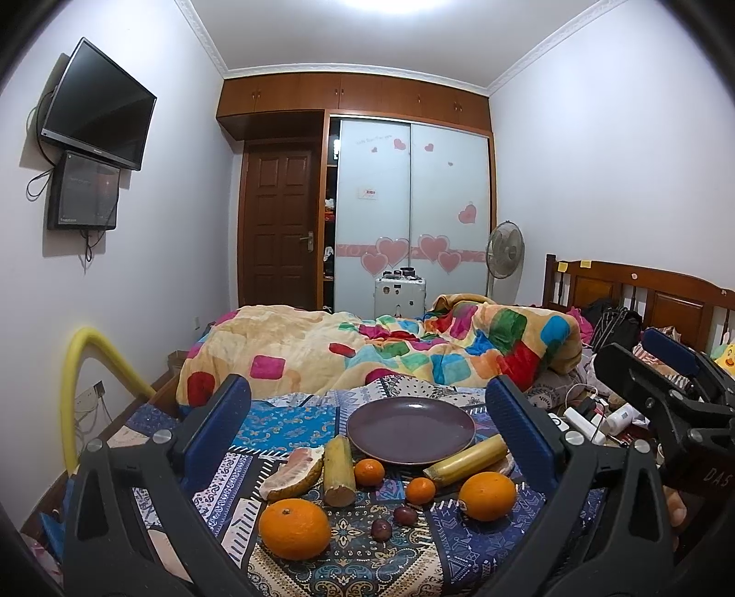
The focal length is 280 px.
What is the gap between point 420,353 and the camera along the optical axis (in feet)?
2.740

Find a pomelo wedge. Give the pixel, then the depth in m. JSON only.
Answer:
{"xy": [292, 473], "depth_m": 0.281}

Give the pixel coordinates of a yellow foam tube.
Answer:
[70,390]

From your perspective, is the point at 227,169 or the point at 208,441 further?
the point at 227,169

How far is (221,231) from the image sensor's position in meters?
2.462

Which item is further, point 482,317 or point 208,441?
point 482,317

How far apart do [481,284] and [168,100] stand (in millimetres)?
2844

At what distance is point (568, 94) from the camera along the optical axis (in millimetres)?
1120

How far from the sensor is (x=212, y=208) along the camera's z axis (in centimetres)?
216.3

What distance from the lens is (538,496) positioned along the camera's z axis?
225mm

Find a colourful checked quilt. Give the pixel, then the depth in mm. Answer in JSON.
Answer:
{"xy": [367, 349], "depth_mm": 807}

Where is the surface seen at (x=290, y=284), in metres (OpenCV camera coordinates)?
(-0.792, -0.124, 2.801)

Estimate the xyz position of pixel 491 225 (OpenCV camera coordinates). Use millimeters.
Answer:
(1117, -644, 2338)

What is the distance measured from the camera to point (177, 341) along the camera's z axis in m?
1.608

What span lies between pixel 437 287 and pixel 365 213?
0.865m

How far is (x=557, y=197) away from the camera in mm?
1494

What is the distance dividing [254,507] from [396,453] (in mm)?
198

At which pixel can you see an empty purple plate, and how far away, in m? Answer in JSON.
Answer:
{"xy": [410, 429], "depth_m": 0.401}

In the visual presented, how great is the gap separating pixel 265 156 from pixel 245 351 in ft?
8.412

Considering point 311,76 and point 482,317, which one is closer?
point 482,317

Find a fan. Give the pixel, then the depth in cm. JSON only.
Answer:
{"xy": [505, 252], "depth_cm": 184.6}

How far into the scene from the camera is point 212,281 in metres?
2.307
